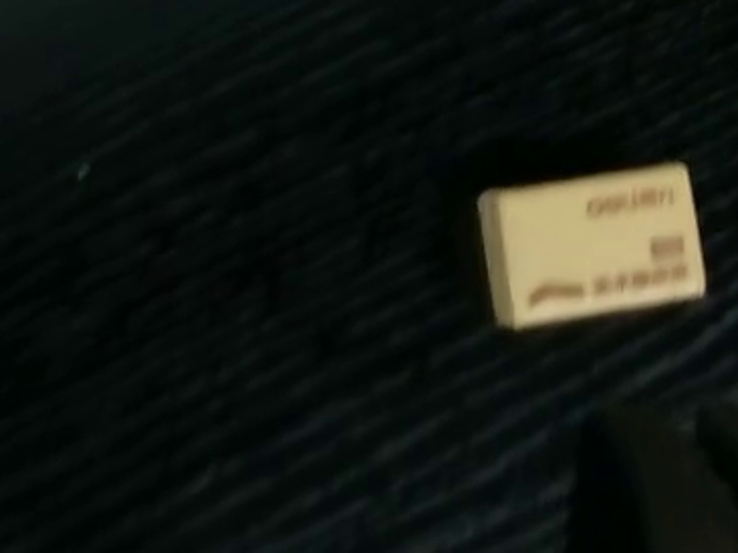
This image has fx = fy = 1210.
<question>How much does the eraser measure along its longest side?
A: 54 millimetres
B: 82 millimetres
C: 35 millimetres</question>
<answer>C: 35 millimetres</answer>
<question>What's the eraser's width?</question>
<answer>23 millimetres</answer>
